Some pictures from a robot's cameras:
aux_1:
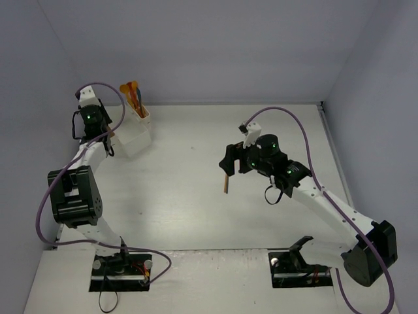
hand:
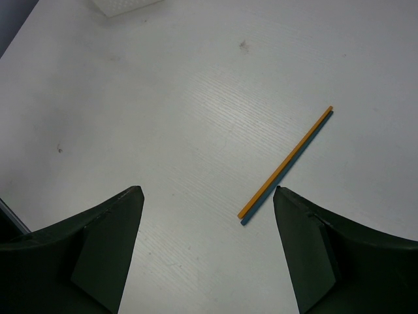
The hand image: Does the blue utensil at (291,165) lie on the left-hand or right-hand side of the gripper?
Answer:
right
